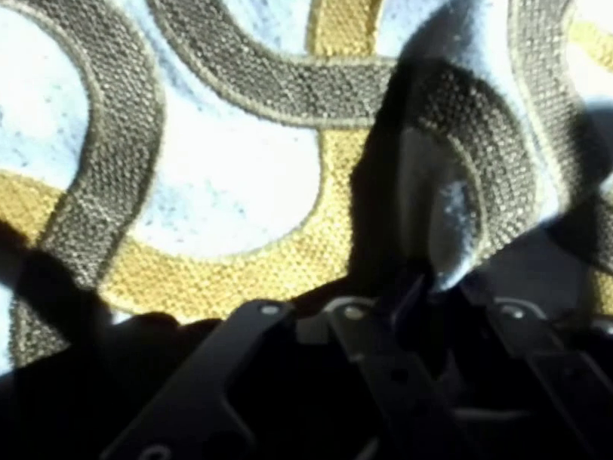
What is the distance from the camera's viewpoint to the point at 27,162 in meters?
0.151

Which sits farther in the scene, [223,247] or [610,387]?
[223,247]

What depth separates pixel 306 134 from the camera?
5.99 inches

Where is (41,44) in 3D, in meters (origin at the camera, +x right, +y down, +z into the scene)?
(-0.071, -0.050, 0.152)

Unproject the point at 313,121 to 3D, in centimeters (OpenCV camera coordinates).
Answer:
(0.2, -3.0, 15.2)

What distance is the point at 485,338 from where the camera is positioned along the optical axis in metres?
0.121

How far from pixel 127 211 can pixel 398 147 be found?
7.5 cm

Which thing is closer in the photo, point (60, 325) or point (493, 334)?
point (493, 334)

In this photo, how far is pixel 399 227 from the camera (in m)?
0.151

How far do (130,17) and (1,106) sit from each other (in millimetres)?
42

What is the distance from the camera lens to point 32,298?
0.489 feet

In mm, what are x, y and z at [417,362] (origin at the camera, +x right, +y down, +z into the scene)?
(20, 24, 100)

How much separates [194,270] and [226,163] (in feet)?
0.099

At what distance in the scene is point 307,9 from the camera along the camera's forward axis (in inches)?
5.93

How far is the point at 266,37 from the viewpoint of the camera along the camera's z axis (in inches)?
5.95

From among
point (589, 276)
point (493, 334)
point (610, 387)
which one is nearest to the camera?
point (610, 387)

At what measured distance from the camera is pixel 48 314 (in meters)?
0.149

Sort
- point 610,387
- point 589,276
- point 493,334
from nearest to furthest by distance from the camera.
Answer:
point 610,387 < point 493,334 < point 589,276

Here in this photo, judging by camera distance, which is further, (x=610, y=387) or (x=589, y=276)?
(x=589, y=276)

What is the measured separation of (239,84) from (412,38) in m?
0.050

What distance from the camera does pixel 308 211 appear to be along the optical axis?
15.1 cm

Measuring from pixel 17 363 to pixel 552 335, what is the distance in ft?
0.433
